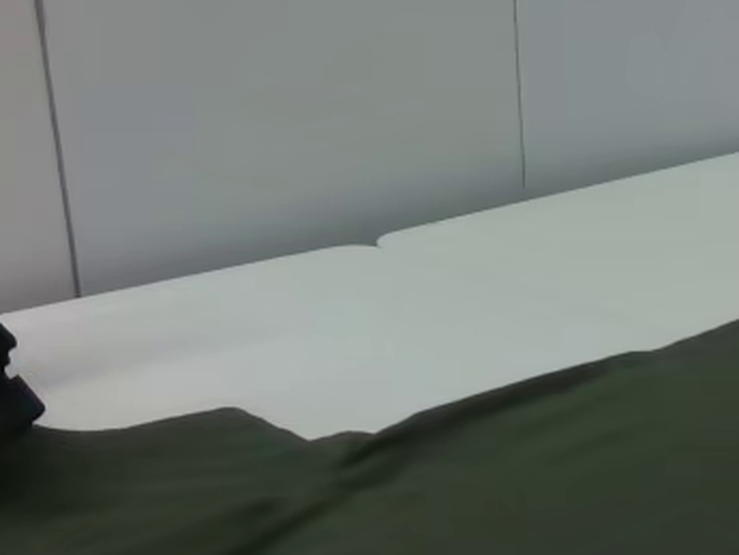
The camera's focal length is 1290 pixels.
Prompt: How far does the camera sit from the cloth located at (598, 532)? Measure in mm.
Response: About 475 mm from the camera.

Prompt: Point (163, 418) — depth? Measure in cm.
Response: The depth is 63.7 cm.

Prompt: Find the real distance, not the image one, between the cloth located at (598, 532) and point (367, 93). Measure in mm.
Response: approx 599 mm

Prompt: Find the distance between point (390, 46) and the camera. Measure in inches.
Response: Estimated at 40.2 in.

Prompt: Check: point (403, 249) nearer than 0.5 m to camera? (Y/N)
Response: N

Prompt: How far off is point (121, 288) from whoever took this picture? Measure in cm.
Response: 94.4 cm from the camera.

